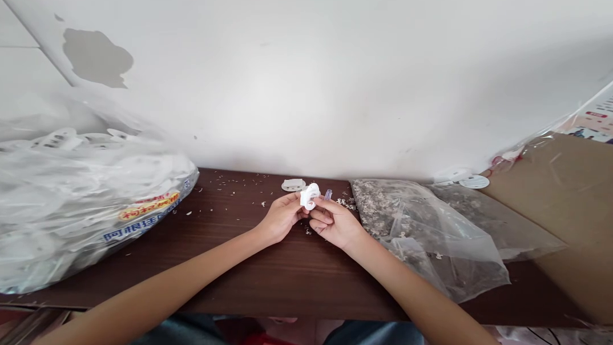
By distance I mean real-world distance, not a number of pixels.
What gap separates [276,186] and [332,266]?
29.9 cm

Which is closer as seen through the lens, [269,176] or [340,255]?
[340,255]

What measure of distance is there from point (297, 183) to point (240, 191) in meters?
0.162

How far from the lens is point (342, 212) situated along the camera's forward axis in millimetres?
351

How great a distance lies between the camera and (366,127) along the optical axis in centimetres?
43.4

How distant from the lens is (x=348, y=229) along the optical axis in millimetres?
333

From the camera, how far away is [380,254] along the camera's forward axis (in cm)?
30.8

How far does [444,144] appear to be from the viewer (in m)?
0.473

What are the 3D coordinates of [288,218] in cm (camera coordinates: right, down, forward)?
(-3.4, 11.7, 35.1)

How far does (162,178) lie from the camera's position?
344mm

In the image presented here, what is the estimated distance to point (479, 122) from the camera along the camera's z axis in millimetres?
428

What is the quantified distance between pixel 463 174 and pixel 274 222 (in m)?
0.593

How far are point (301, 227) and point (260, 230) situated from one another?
4.48 inches

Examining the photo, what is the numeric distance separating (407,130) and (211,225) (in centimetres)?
55.3

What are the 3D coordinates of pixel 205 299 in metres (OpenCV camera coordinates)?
(-0.155, 0.257, 0.290)

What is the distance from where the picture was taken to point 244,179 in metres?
0.558

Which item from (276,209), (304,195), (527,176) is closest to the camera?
(304,195)

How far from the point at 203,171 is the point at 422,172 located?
0.695 metres

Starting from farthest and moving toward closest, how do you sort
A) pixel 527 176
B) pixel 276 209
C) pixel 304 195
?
1. pixel 527 176
2. pixel 276 209
3. pixel 304 195

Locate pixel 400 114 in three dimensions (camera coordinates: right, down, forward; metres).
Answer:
(0.223, -0.179, 0.415)

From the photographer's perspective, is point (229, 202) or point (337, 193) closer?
point (229, 202)

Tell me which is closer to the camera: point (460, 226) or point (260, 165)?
point (460, 226)

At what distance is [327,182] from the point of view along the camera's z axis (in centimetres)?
57.9
